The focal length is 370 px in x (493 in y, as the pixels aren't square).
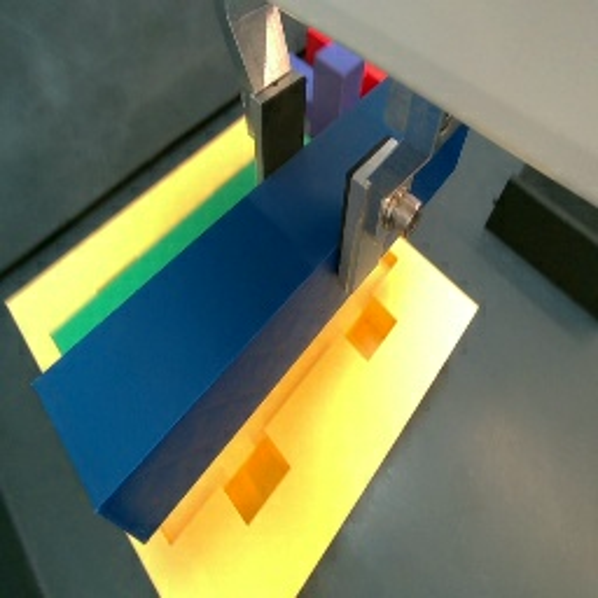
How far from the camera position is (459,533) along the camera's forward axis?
242 mm

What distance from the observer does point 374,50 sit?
2.59 inches

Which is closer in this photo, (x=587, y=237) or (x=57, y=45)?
(x=587, y=237)

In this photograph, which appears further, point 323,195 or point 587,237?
point 587,237

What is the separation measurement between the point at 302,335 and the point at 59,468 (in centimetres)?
21.6

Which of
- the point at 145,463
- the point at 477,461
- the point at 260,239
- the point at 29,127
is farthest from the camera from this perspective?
the point at 29,127

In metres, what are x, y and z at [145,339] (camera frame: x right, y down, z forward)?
(-0.043, 0.008, 0.107)

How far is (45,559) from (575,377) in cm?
39.6

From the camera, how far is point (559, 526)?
0.245m

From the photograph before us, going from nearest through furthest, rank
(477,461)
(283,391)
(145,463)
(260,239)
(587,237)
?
1. (145,463)
2. (260,239)
3. (283,391)
4. (477,461)
5. (587,237)

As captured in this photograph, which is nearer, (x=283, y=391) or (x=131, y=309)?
(x=131, y=309)

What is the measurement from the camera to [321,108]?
31.8 centimetres

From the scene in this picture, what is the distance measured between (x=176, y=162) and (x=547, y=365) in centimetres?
37.0

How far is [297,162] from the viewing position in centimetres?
14.5

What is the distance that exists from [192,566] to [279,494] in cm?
5.1

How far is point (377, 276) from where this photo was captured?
0.269 metres

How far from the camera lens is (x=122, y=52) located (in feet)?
1.142

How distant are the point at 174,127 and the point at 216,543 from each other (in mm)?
311

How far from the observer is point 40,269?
32.1 cm

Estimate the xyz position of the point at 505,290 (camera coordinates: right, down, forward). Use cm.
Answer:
(19.1, -0.7, 32.4)

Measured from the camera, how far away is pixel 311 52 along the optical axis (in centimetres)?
45.0

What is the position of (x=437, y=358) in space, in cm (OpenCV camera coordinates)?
(9.4, 2.8, 23.5)

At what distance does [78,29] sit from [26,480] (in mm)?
288
